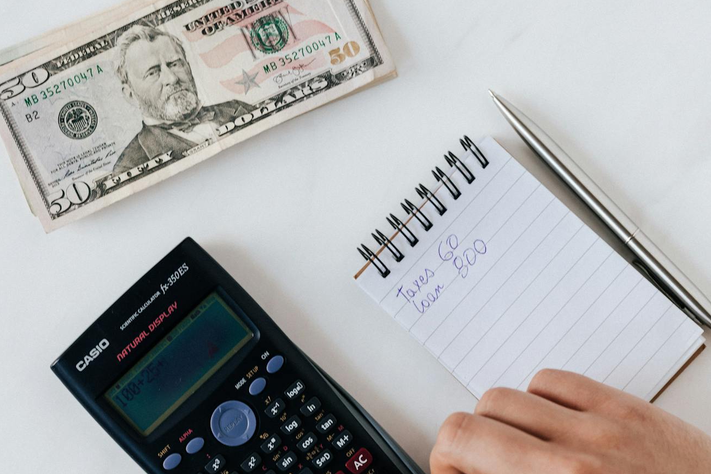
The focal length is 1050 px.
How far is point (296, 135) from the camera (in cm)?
44.2
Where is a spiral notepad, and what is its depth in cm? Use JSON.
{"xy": [519, 282], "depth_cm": 43.1}
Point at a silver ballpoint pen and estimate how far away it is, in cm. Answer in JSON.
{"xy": [618, 224], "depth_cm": 42.7}
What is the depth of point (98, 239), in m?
0.442
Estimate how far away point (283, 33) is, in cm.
44.0
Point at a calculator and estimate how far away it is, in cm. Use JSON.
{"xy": [244, 439], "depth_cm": 42.0}
